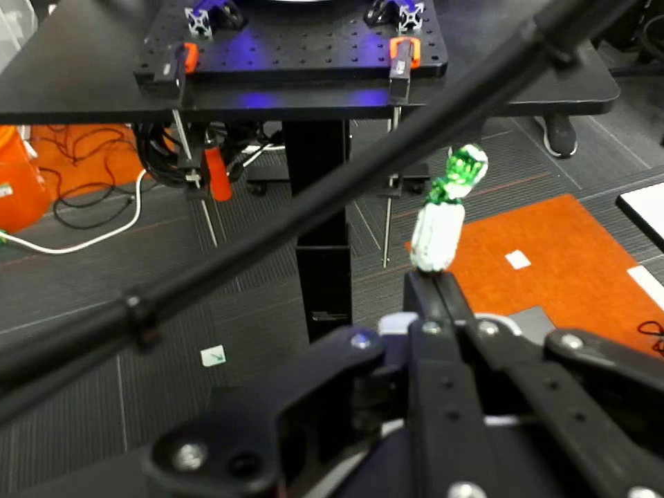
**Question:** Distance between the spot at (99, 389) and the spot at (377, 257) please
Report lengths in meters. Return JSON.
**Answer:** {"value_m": 0.86}

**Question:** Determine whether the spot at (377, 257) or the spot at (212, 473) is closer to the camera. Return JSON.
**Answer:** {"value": "spot at (212, 473)"}

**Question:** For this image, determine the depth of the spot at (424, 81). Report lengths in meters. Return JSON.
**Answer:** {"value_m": 0.46}

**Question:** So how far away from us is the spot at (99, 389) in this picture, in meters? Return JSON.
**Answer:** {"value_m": 1.32}

